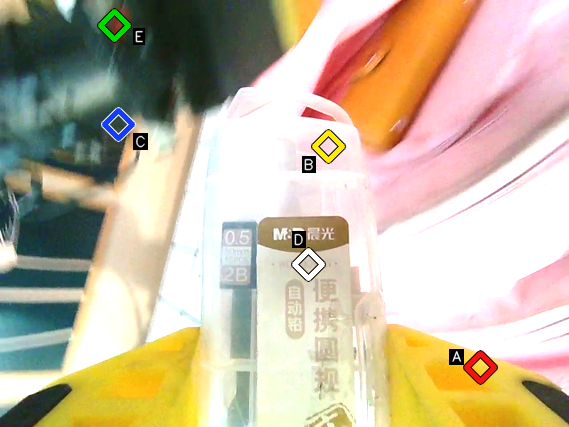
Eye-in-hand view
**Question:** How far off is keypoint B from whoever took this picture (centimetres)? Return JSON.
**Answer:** {"answer_cm": 10.0}

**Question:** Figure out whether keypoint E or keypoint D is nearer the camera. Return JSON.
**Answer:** {"answer": "keypoint D"}

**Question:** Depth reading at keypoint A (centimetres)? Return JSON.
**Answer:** {"answer_cm": 6.9}

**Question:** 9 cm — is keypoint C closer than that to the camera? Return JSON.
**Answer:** {"answer": false}

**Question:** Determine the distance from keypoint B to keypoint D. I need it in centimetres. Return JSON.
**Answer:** {"answer_cm": 3.6}

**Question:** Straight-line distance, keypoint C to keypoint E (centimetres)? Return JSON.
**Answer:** {"answer_cm": 4.3}

